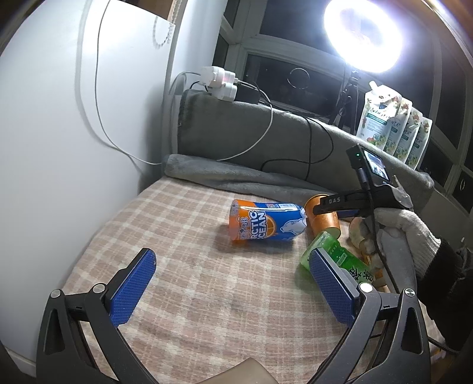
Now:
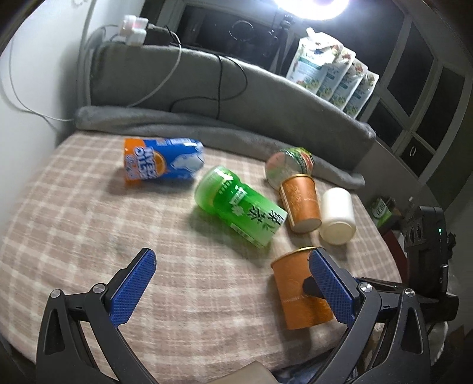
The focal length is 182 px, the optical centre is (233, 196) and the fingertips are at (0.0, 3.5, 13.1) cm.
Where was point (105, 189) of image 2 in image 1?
[212, 245]
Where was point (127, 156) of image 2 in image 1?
[243, 219]
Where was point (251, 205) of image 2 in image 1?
[351, 266]
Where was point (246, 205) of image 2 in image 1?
[347, 266]
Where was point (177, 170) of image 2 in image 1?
[284, 233]
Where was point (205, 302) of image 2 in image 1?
[309, 348]
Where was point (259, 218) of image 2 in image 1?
[356, 277]
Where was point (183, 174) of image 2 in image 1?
[288, 237]
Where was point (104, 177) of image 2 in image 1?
[207, 232]
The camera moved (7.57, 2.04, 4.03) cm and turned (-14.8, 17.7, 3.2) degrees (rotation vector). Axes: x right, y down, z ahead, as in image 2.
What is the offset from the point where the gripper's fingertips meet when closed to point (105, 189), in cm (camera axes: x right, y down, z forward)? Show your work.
In image 1: (212, 245)
Lens distortion: too large to triangulate
Estimated depth ≈ 22.3 cm
Right of the camera ≈ -19.1 cm
Down from the camera ≈ -1.1 cm
Offset = (right, down, depth) − fingertips = (-19.1, -1.1, 22.3) − (0.0, 3.5, 13.1) = (-19.1, -4.6, 9.2) cm
Between the fingers? no
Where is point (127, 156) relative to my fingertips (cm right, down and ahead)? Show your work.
In image 1: (243, 219)
Lens distortion: too large to triangulate
Estimated depth ≈ 21.1 cm
Right of the camera ≈ -14.1 cm
Down from the camera ≈ -5.4 cm
Offset = (right, down, depth) − fingertips = (-14.1, -5.4, 21.1) − (0.0, 3.5, 13.1) = (-14.1, -8.9, 8.0) cm
Between the fingers? no
